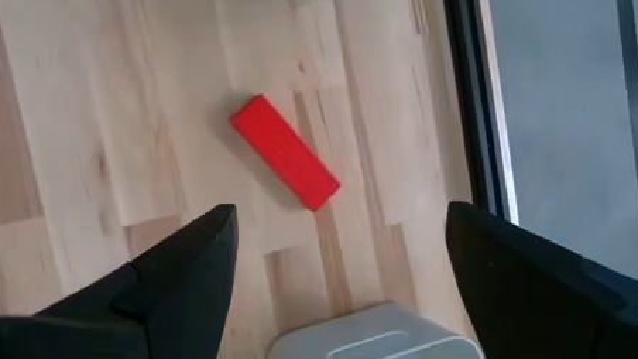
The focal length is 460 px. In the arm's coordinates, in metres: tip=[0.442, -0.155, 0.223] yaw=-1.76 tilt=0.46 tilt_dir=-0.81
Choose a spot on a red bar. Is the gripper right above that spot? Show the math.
Red bar: at (284, 151)
Going straight down, the gripper lands at: (229, 170)
Gap right in the image: about 0.036 m
Gap up in the image: about 0.014 m
Image right, in the arm's axes = (cos(yaw), sin(yaw)) = (cos(-1.76), sin(-1.76)) = (-0.188, -0.982)
Image up, in the arm's axes = (-sin(yaw), cos(yaw)) = (0.982, -0.188)
Move = gap right * image right + gap up * image up = 0.036 * (-0.188, -0.982) + 0.014 * (0.982, -0.188) = (0.007, -0.038) m
Target = tip + move = (0.442, -0.155) + (0.007, -0.038) = (0.449, -0.193) m
Length of the move = sqrt(0.007^2 + (-0.038)^2) = 0.039 m
Lined up (within 0.02 m)? 0.039 >= 0.02, so no
